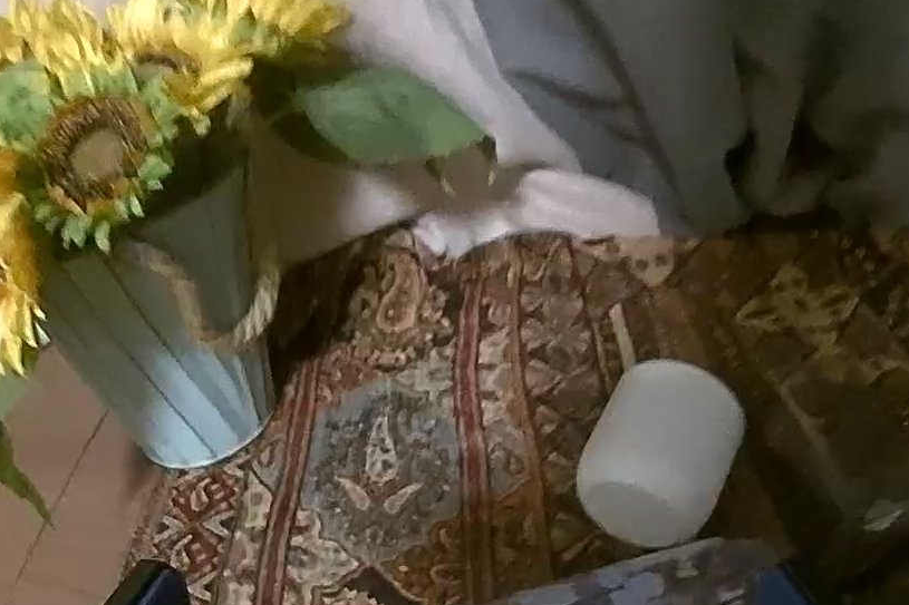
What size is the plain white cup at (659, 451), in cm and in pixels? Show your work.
True size ≈ 8.6 cm
Edge pixels: (622, 540), (696, 367)
Size in pixels = √((696 - 622)² + (540 - 367)²) = 188 px
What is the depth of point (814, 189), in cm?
43.0
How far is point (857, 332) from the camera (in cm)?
40.5
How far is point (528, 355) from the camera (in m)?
0.429
